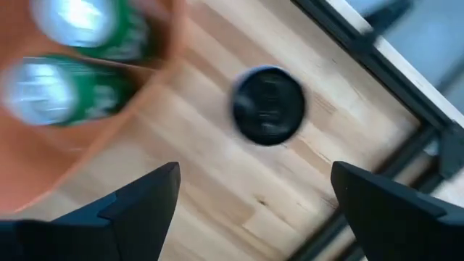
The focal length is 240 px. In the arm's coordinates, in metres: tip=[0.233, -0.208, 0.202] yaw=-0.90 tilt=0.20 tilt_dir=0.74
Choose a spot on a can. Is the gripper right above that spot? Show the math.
Can: at (65, 91)
Going straight down, the gripper lands at: (253, 143)
Gap right in the image ≈ -0.149 m
Gap up in the image ≈ 0.036 m
Image right, in the arm's axes = (cos(yaw), sin(yaw)) = (cos(-0.90), sin(-0.90)) = (0.622, -0.783)
Image up, in the arm's axes = (-sin(yaw), cos(yaw)) = (0.783, 0.622)
Move = gap right * image right + gap up * image up = -0.149 * (0.622, -0.783) + 0.036 * (0.783, 0.622) = (-0.064, 0.139) m
Goal = tip + move = (0.233, -0.208) + (-0.064, 0.139) = (0.169, -0.069) m
Length of the move = sqrt((-0.064)^2 + 0.139^2) = 0.153 m
Lined up (within 0.02 m)? 0.153 >= 0.02, so no
